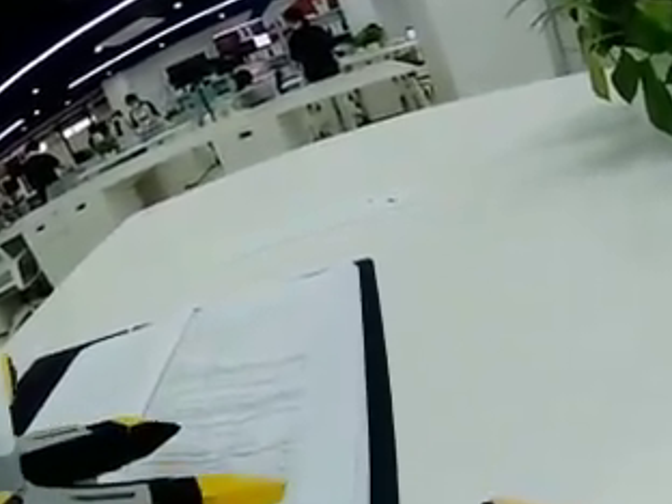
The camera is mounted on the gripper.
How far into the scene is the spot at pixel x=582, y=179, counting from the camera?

Somewhere near 48.9cm.

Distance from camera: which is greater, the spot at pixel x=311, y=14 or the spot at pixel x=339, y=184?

That would be the spot at pixel x=311, y=14.

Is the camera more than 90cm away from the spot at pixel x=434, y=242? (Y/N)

N

